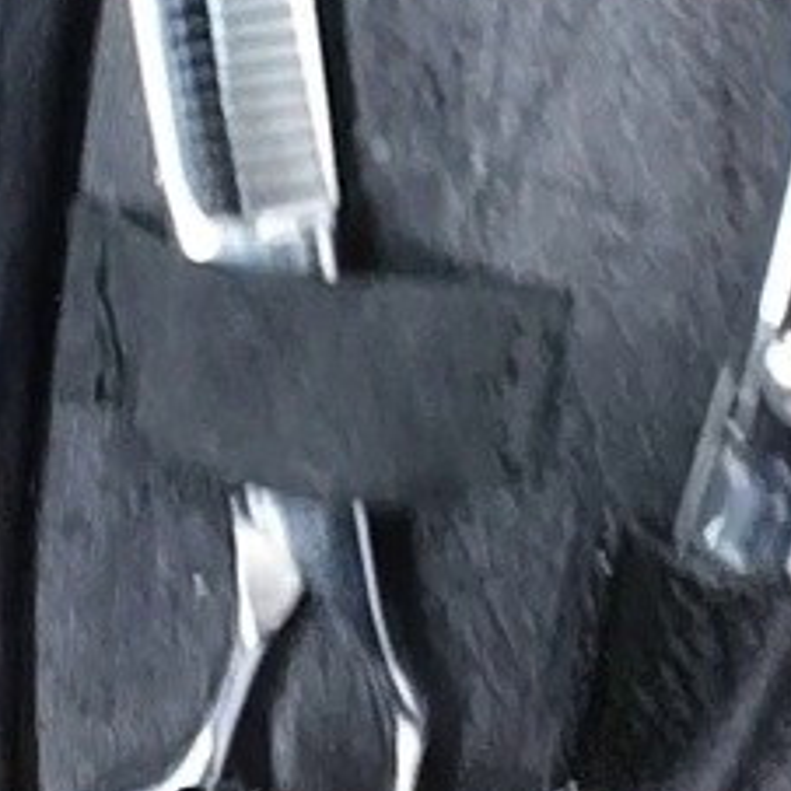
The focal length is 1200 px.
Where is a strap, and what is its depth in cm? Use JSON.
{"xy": [383, 386], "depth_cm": 9.2}
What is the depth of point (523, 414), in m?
0.096
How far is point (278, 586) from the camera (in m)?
0.101
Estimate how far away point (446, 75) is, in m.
0.091
